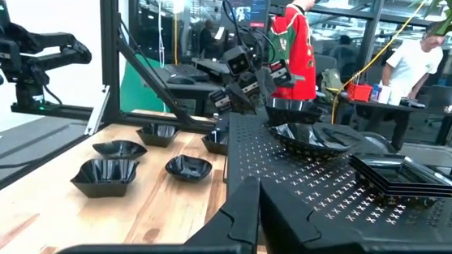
Hey, can you tell whether the dark rounded plate at x=191, y=169 is left or right of the gripper in this picture?
A: right
B: left
B
Given the glossy black wavy-edged dish at x=104, y=177, is the dark rounded plate at x=191, y=169 left or right of it in the image?
A: right
B: left
A
moving the gripper 7 inches forward: do the fingertips end up past the glossy black wavy-edged dish at x=104, y=177?
A: Yes
B: No
B
Would advancing the gripper 30 inches along its pointing direction carry the fingertips beyond the point level with the dark rounded plate at x=191, y=169?
A: Yes
B: No
A
